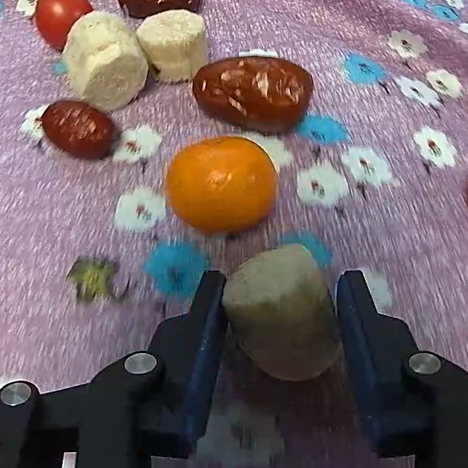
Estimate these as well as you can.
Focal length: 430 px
If the red tomato at pixel (59,6) were shoved straight away from the beige cylindrical chunk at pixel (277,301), which way would it slide in the camera's view, right or left? left
A time-of-flight sensor at the camera times light round trips. Which gives the longer round trip: the beige cylindrical chunk or the red tomato at pixel (59,6)? the red tomato
Swiping on a touchscreen showing this image from the red tomato at pixel (59,6) straight over to the beige cylindrical chunk, would the swipe go left or right? right
To make 'the red tomato at pixel (59,6) is ___ the camera than the beige cylindrical chunk' false, which would you put in the blank, farther from or closer to? closer to
